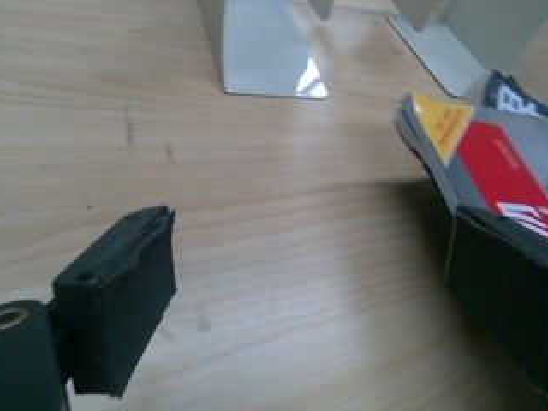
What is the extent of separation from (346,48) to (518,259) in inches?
12.17

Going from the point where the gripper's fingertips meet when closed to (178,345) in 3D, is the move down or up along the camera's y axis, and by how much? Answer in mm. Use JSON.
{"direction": "down", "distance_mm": 52}

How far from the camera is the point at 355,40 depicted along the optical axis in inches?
14.02

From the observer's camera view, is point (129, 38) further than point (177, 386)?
Yes

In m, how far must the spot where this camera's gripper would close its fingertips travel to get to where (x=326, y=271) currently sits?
0.094

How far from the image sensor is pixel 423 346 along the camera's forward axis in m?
0.192

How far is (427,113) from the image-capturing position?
20.3cm

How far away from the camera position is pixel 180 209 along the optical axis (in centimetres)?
19.7

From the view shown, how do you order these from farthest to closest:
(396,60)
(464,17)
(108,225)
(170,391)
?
(464,17) > (396,60) > (108,225) > (170,391)

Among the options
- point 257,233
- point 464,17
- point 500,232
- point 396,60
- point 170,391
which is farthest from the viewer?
point 464,17

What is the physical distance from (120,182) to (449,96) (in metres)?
0.301

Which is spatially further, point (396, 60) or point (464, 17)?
point (464, 17)

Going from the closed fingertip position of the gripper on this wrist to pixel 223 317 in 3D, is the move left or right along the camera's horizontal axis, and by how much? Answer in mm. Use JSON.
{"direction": "left", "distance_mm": 33}

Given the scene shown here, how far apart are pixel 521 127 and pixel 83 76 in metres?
0.276

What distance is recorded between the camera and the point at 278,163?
23.7cm

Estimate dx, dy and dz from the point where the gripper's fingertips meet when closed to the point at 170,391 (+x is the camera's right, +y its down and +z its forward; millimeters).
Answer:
(-51, 67, 35)

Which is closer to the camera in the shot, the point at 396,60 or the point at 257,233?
the point at 257,233

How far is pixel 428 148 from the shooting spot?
19.1 centimetres

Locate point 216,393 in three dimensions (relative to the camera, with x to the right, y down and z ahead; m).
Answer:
(-0.024, 0.077, 0.152)

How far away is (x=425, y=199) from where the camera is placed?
0.841ft

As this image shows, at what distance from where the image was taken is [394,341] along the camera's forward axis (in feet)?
0.618

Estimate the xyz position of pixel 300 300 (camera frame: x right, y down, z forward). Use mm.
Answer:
(13, 48, 187)

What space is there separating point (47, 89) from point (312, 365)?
0.213 metres

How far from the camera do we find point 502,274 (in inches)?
3.10

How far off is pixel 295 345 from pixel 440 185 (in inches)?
4.07

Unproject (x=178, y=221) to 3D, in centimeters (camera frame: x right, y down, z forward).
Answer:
(-4.9, 0.8, 19.3)

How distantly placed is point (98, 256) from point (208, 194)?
13.8 centimetres
